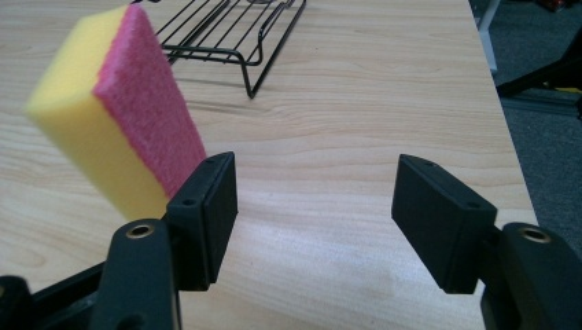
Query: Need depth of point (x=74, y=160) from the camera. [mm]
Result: ~110 mm.
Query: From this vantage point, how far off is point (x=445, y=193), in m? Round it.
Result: ~0.08 m.
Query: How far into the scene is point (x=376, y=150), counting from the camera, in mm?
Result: ~211 mm.
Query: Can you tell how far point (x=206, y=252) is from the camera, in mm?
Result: ~74 mm.
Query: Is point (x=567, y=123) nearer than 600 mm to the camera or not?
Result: No.
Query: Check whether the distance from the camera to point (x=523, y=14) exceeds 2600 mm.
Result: No.
